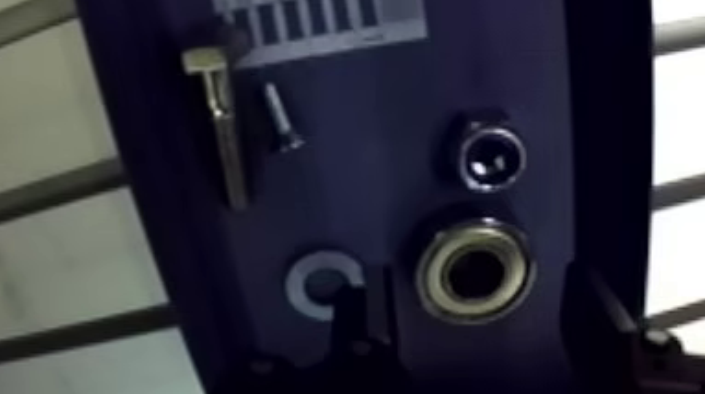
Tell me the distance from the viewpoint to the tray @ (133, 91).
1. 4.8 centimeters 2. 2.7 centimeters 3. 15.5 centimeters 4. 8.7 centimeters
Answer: 3
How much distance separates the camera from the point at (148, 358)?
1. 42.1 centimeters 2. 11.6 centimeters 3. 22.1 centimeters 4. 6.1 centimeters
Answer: 3
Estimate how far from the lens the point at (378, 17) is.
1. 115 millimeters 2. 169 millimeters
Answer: 2
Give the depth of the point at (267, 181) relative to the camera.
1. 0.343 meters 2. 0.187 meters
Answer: 2
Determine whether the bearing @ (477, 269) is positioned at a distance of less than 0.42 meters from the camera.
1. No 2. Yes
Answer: 2
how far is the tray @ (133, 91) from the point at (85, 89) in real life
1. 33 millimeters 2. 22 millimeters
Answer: 1
